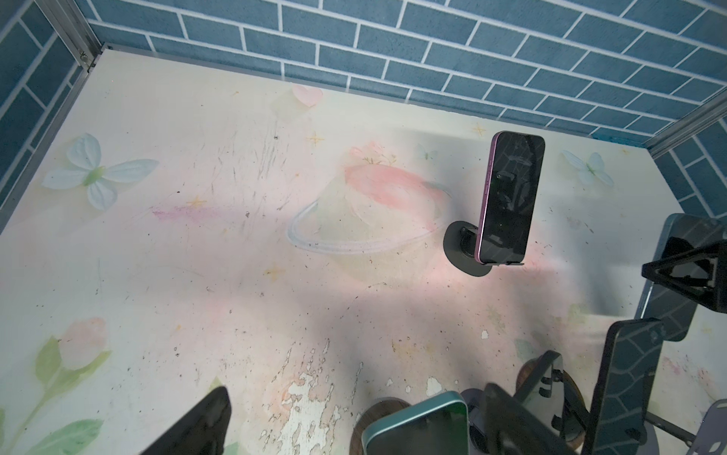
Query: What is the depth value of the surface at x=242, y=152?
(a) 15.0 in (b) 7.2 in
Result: (a) 15.0 in
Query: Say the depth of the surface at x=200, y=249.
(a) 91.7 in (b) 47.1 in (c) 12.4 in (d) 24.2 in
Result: (c) 12.4 in
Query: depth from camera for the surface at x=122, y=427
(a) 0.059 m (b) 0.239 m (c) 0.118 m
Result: (b) 0.239 m
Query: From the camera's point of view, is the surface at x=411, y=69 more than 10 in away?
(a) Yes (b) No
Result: (a) Yes
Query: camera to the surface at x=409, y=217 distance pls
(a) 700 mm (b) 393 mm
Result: (b) 393 mm
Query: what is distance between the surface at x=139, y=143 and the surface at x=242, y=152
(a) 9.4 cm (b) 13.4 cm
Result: (b) 13.4 cm
